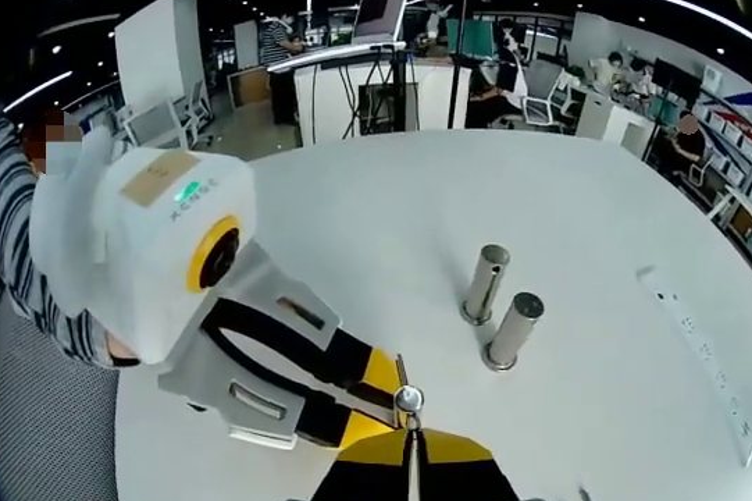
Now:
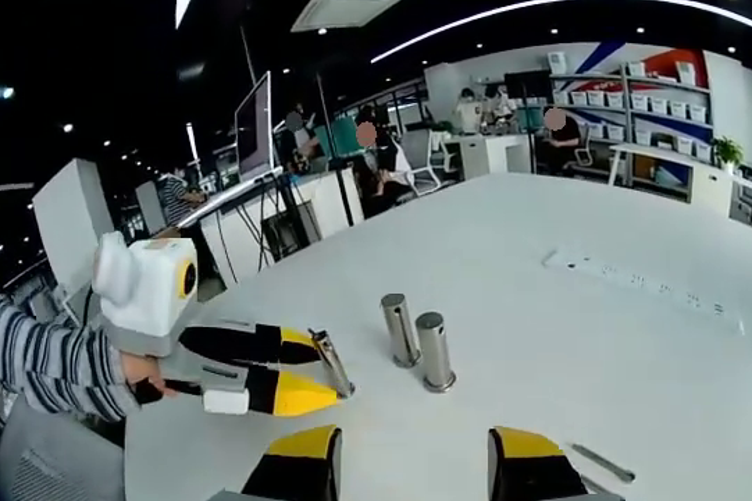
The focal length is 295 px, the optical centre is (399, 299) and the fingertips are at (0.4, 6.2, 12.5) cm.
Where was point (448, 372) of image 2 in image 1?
[514, 354]
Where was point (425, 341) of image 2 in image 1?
[512, 320]
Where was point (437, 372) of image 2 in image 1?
[504, 349]
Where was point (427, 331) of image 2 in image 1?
[521, 316]
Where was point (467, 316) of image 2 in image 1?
[552, 294]
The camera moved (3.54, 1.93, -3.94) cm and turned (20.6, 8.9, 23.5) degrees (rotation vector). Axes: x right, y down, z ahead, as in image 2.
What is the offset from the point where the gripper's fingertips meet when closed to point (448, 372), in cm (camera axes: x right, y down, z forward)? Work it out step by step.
In image 1: (514, 354)
Lens distortion: too large to triangulate
Depth by eye ≈ 21.9 cm
Right of the camera = (x - centre x) × depth / focal length = (448 - 399) × 21.9 / 295 = 3.6 cm
Down from the camera = (y - centre y) × depth / focal length = (372 - 299) × 21.9 / 295 = 5.4 cm
Offset = (right, down, depth) - fingertips = (3.6, 5.4, 21.9) - (0.4, 6.2, 12.5) = (3.2, -0.8, 9.4) cm
Between the fingers? no
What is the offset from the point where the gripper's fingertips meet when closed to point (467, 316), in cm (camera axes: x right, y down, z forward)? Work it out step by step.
In image 1: (552, 294)
Lens distortion: too large to triangulate
Depth by eye ≈ 29.8 cm
Right of the camera = (x - centre x) × depth / focal length = (467 - 399) × 29.8 / 295 = 6.9 cm
Down from the camera = (y - centre y) × depth / focal length = (316 - 299) × 29.8 / 295 = 1.7 cm
Offset = (right, down, depth) - fingertips = (6.9, 1.7, 29.8) - (0.4, 6.2, 12.5) = (6.5, -4.5, 17.3) cm
Between the fingers? no
